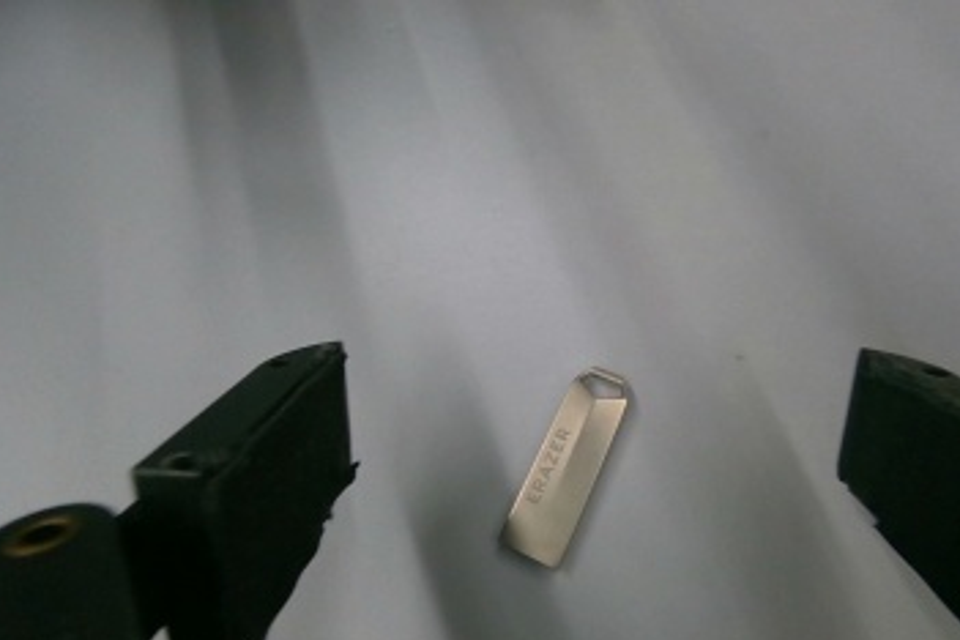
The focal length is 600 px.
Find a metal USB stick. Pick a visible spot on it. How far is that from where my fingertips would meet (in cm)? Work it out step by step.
Where the fingertips would meet: pixel (582, 362), depth ≈ 11.2 cm
Metal USB stick: pixel (567, 466), depth ≈ 11.5 cm
Ahead = object depth - fingertip depth = 11.5 - 11.2 = 0.3 cm
Right of the fingertips ≈ -0.3 cm
Down from the fingertips ≈ 2.0 cm
Straight-line distance = √(ahead² + right² + down²) = √(0.3² + (-0.3)² + 2.0²) = 2.0 cm
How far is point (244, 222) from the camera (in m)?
0.149
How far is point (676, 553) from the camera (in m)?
0.108
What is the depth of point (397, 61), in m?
0.167
